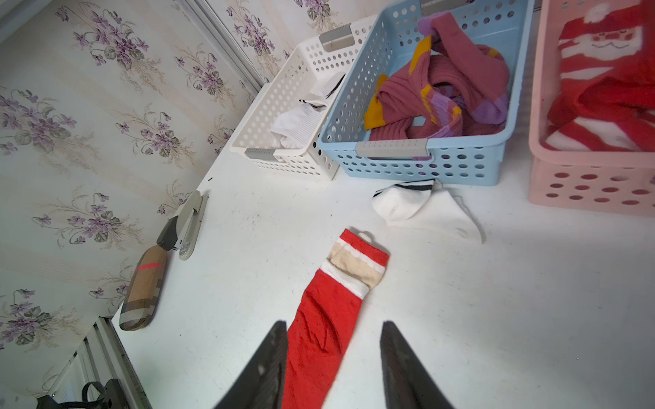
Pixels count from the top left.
In end-effector terms, how much left/right and up/down until the tool tip points at the pink basket near (587,181)?
Answer: Correction is 7.7 inches right and 1.0 inches up.
How deep is the pink basket near (587,181) relative to the fingertips, in the gripper's pointing direction?
Answer: Approx. 4.0 inches.
how far is the red sock near (351,271) off the gripper centerline, left or right?
Answer: 1.0 inches right.
